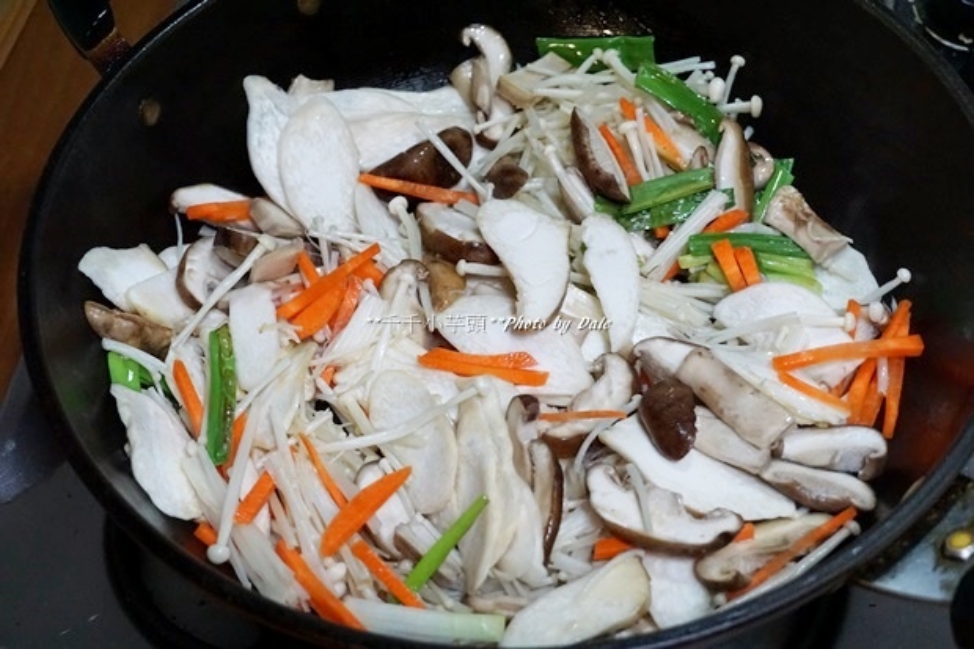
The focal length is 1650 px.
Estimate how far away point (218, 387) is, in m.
0.600
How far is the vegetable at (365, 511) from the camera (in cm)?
56.7
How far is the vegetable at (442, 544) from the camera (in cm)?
55.7
